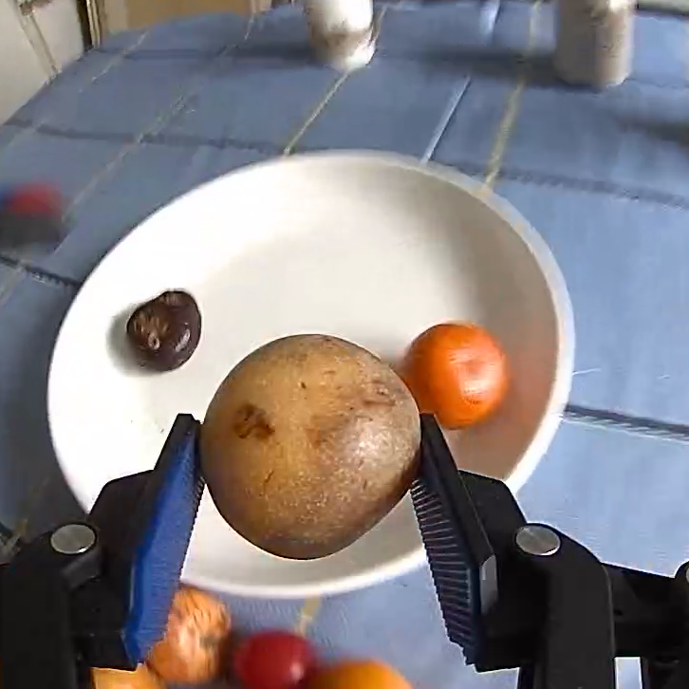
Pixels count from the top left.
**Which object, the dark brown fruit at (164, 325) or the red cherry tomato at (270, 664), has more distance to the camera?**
The dark brown fruit, I'd say.

